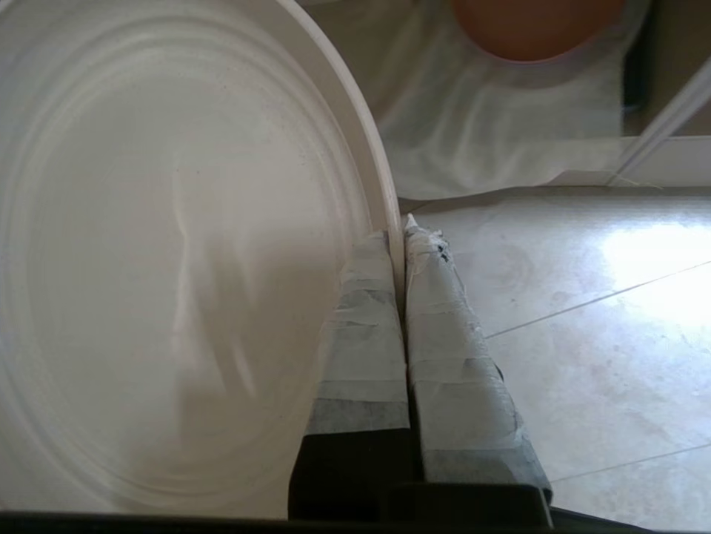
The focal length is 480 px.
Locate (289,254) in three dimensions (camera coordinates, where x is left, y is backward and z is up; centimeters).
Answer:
(2.2, -16.6, 0.4)

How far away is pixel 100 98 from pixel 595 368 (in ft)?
3.351

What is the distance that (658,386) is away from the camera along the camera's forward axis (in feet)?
3.049

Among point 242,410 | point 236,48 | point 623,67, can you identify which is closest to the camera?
point 236,48

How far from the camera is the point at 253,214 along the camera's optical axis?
0.169m

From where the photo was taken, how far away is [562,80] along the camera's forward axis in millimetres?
558

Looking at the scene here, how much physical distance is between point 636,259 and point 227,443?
3.215ft

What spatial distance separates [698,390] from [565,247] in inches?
14.46

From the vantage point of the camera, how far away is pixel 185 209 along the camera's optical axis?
17.8 cm

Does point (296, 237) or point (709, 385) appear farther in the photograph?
point (709, 385)

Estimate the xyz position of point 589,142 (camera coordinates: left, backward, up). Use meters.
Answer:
(-0.310, -0.627, 0.164)

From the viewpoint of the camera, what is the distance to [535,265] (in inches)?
39.77

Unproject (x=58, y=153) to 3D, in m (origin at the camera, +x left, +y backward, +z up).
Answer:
(0.113, -0.182, 0.043)

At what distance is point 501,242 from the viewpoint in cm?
103.4

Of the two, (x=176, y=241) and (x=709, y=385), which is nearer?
(x=176, y=241)

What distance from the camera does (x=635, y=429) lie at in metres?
0.943

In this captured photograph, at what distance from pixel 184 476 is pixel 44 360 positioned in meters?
0.073

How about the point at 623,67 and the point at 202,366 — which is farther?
the point at 623,67

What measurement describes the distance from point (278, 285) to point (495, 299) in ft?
3.064

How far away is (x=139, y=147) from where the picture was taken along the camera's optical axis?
177mm

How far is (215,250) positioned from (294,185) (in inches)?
1.62

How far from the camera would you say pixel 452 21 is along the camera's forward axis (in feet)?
1.951

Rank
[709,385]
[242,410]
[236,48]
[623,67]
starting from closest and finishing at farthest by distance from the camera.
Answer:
[236,48] < [242,410] < [623,67] < [709,385]
